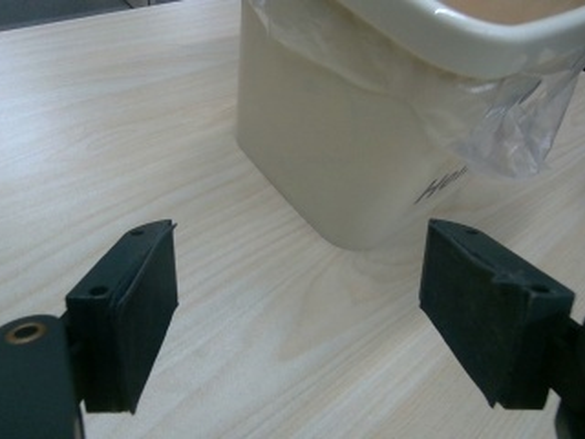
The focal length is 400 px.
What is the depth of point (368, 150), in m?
0.19
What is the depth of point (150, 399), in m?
0.18
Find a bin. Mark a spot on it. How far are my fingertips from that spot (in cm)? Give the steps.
Where the fingertips would meet: pixel (306, 242), depth ≈ 11.2 cm
Bin: pixel (403, 94), depth ≈ 15.8 cm
Ahead = object depth - fingertip depth = 15.8 - 11.2 = 4.6 cm
Right of the fingertips ≈ 4.3 cm
Down from the fingertips ≈ -5.7 cm
Distance = √(ahead² + right² + down²) = √(4.6² + 4.3² + (-5.7)²) = 8.5 cm
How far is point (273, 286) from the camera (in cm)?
22.9
